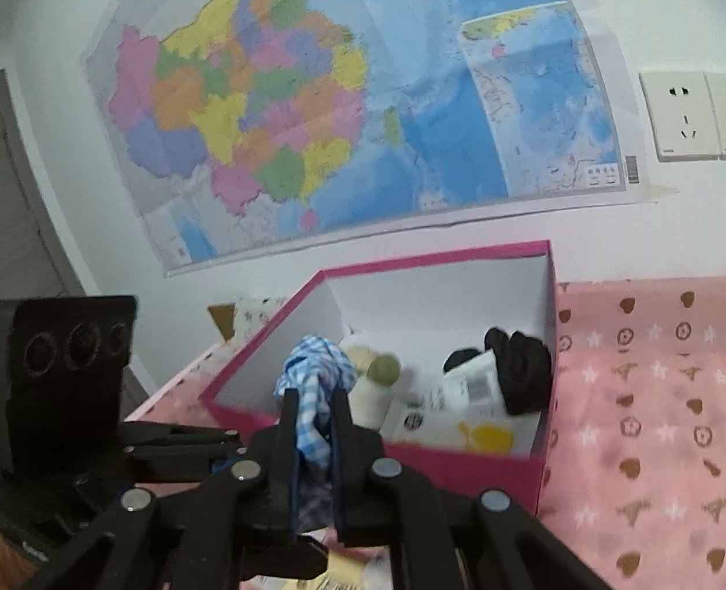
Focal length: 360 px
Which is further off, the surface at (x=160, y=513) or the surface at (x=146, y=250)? the surface at (x=146, y=250)
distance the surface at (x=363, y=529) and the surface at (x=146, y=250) approx. 934 mm
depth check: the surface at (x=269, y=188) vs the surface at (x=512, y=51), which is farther the surface at (x=269, y=188)
